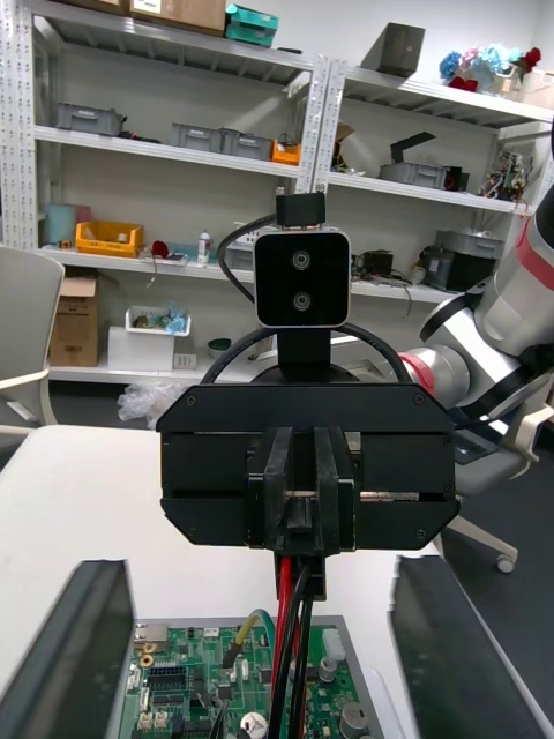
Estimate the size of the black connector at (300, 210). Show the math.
Actual span: about 2.2 cm
Edge pixels: (276, 210), (324, 210)
Span in pixels = 324 - 276 = 48 px
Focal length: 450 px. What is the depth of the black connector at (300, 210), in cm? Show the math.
Depth = focal length * actual span / span in pixels = 450 * 2.2 / 48 = 20.6 cm
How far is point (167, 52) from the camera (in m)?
2.191
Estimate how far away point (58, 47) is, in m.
2.250
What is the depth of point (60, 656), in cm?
8.0
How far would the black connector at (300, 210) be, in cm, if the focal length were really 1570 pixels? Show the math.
Depth = focal length * actual span / span in pixels = 1570 * 2.2 / 48 = 72.0 cm
